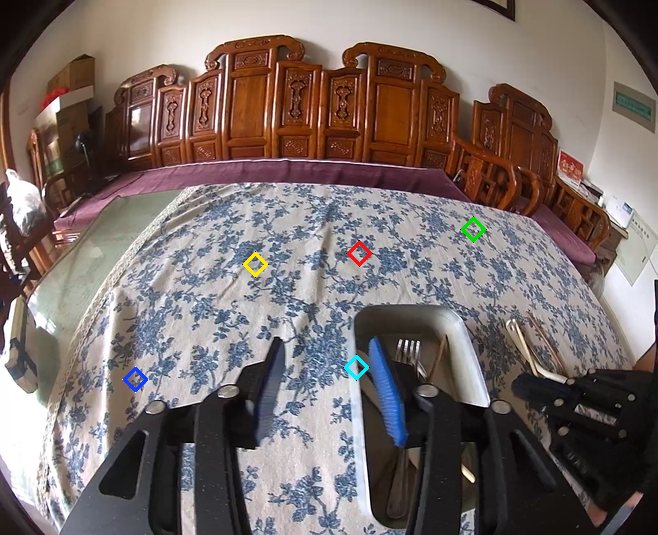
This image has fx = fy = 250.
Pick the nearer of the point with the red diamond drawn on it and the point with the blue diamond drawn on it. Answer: the point with the blue diamond drawn on it
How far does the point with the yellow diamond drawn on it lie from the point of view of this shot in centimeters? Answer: 37.0 cm
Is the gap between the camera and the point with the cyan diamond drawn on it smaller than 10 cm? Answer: no
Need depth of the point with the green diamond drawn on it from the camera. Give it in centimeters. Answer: 50.5 cm
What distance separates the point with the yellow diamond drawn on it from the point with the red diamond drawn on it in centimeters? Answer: 16.4 cm
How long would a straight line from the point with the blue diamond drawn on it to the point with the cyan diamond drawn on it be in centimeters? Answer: 25.3 cm
